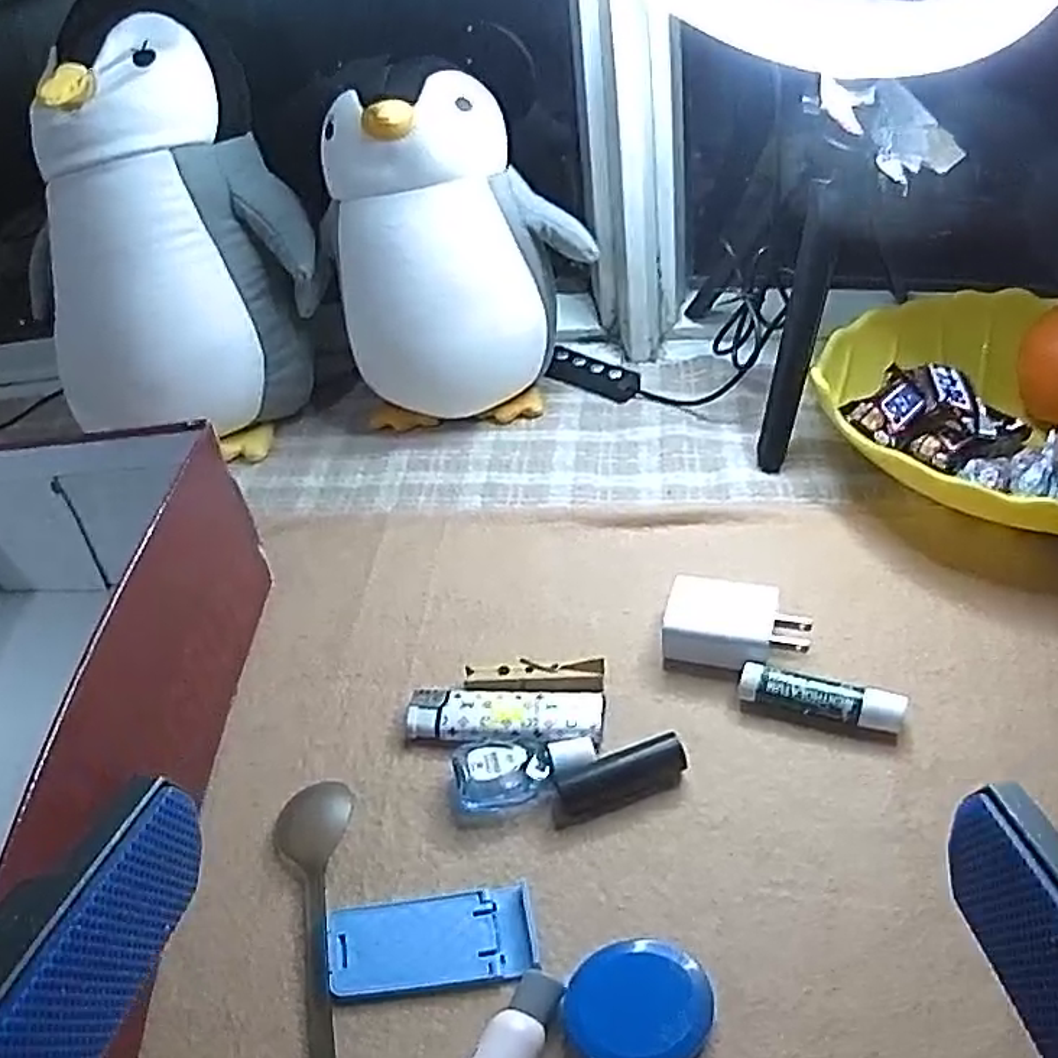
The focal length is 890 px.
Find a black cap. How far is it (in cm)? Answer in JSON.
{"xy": [619, 778], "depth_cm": 33.4}
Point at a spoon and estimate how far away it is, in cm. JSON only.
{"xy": [318, 956], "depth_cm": 29.4}
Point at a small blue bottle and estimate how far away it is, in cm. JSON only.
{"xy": [496, 775], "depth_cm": 33.3}
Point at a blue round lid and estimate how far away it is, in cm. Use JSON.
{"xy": [641, 1006], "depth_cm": 26.2}
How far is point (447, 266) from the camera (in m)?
0.47
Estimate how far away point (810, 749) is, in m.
0.35
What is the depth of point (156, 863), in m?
0.10
